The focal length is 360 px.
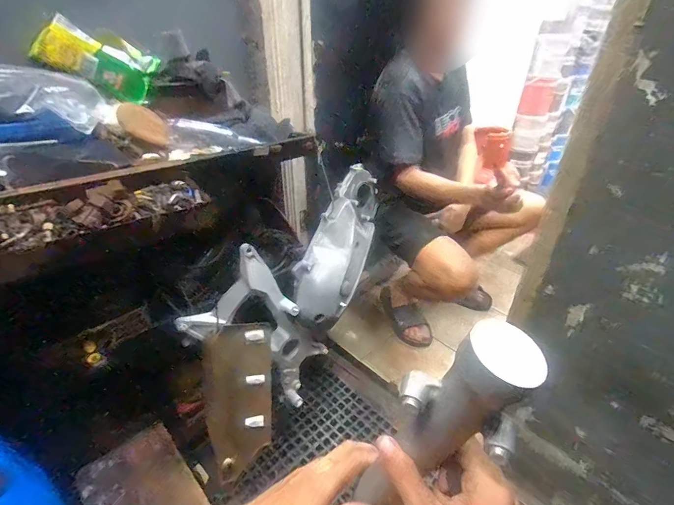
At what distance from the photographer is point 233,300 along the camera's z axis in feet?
2.51

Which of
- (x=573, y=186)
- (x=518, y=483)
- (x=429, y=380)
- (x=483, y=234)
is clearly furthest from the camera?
(x=483, y=234)

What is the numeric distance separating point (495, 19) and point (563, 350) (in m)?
1.74

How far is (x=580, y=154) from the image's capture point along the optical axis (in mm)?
508

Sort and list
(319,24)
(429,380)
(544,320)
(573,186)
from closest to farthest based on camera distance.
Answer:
(429,380)
(573,186)
(544,320)
(319,24)

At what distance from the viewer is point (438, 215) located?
3.649 ft

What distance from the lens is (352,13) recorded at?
0.94 meters

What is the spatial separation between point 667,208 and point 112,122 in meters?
0.87

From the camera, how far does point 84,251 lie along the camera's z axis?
0.48 meters

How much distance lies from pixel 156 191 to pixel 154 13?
479 mm

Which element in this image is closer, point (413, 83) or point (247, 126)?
point (247, 126)

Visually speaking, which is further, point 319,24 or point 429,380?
point 319,24

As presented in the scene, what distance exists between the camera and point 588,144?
19.52 inches

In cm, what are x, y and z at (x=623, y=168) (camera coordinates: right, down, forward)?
(38.2, -11.2, 47.6)

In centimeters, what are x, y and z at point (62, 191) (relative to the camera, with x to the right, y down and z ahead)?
(-38.1, -8.4, 49.6)

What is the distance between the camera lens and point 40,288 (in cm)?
47.2

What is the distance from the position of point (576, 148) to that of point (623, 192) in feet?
0.28

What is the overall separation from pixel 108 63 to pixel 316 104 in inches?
20.38

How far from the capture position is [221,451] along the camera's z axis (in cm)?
70.7

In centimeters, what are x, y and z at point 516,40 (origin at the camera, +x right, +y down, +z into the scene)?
(88.4, -104.7, 176.0)

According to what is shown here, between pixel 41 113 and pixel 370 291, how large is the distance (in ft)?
3.63

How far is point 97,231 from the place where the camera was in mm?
476

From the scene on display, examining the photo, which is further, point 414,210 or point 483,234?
point 483,234
